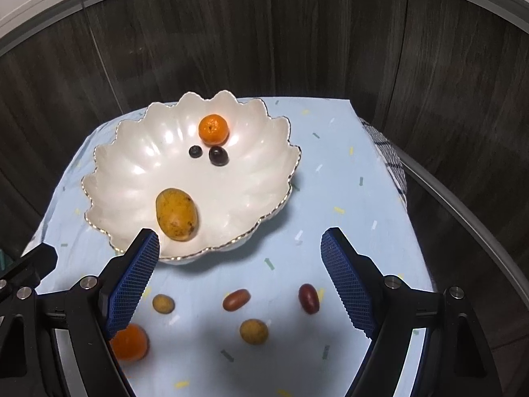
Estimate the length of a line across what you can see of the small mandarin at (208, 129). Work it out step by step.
Real size ≈ 4.6 cm
Endpoints: (198, 129), (228, 129)
Size in pixels = 228 - 198 = 30 px
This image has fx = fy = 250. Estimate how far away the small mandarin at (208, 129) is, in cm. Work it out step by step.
Depth = focal length × real size / size in pixels = 250 × 4.6 / 30 = 38.3 cm
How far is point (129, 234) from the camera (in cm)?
27.3
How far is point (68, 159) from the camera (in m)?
0.544
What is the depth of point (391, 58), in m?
0.342
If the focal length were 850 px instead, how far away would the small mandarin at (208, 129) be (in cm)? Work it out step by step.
Depth = focal length × real size / size in pixels = 850 × 4.6 / 30 = 130.3 cm
